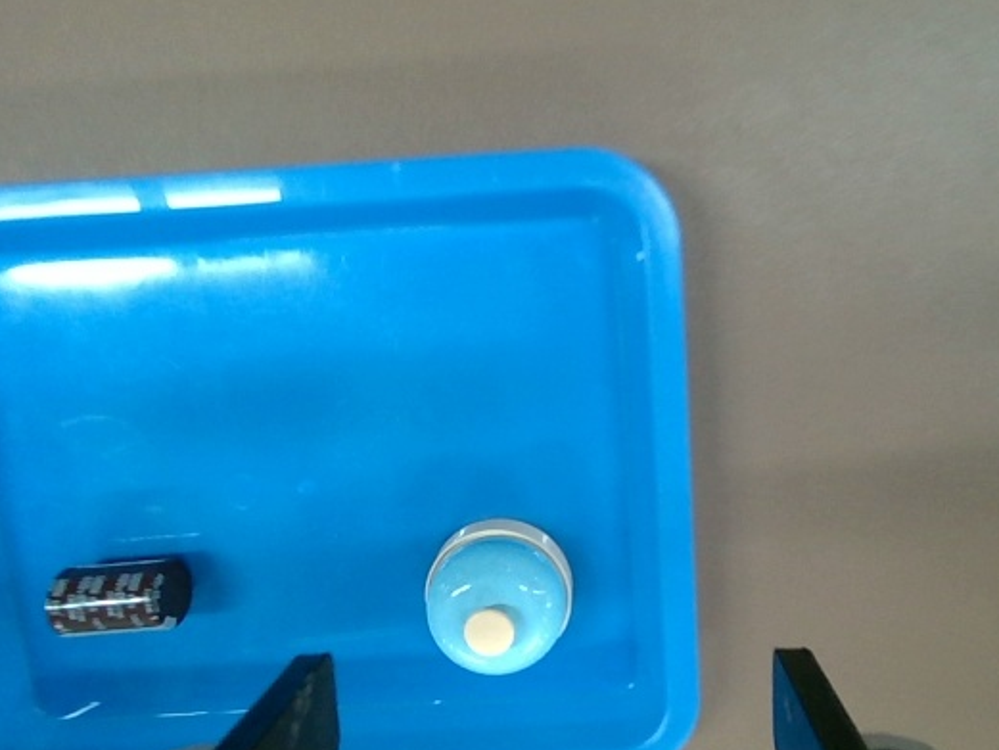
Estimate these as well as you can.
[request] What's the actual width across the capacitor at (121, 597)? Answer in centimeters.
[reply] 2.9 cm
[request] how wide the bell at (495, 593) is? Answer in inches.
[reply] 2.4 in
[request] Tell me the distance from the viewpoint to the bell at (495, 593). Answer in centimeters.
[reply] 30.0 cm
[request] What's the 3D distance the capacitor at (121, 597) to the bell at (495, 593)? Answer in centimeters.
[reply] 15.8 cm
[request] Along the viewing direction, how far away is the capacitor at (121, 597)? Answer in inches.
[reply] 12.1 in
